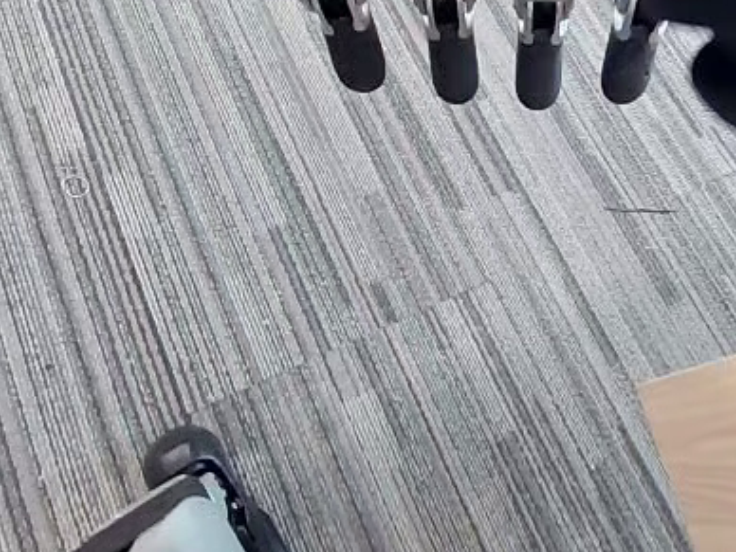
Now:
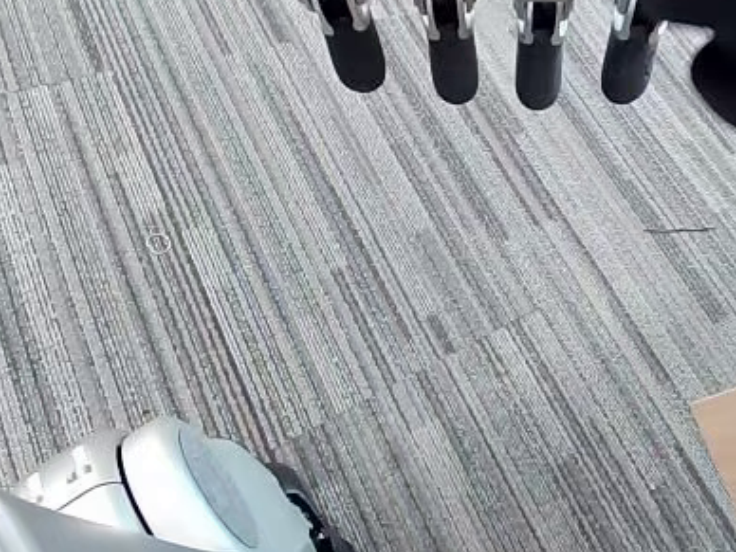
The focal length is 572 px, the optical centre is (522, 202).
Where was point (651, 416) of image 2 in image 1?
[597, 396]
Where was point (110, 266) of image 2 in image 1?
[20, 207]
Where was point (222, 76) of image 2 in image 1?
[161, 12]
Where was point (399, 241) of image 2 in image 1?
[345, 202]
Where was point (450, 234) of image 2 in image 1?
[401, 198]
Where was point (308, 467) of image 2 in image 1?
[227, 434]
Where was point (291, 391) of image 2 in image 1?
[214, 353]
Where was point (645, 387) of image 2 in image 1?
[593, 367]
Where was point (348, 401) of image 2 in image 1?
[276, 366]
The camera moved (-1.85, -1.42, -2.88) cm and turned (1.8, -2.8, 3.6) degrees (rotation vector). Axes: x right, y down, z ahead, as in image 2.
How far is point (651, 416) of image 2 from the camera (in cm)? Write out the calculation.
Same point in image 1: (597, 396)
Lens distortion: small
Without the rotation = (597, 396) rotated by (-1.8, 2.8, -3.6) degrees = (640, 412)
Shift in x = 640 - 651 = -11 px
Pixels from centre = 640 - 522 = 118 px
Depth = (focal length * move right - pixels from centre * move ahead) / shift = (572 * (-1.85) - 118 * (-2.88)) / (-11) = (-1058.2 - (-339.84)) / (-11) = -718.36 / (-11) = 65.3 cm
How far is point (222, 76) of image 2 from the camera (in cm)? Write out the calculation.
Same point in image 1: (161, 12)
Lens distortion: small
Without the rotation = (161, 12) rotated by (-1.8, 2.8, -3.6) degrees = (192, 58)
Shift in x = 192 - 222 = -30 px
Pixels from centre = 192 - 522 = -330 px
Depth = (focal length * move right - pixels from centre * move ahead) / shift = (572 * (-1.85) - (-330) * (-2.88)) / (-30) = (-1058.2 - 950.4) / (-30) = -2008.6 / (-30) = 67.0 cm
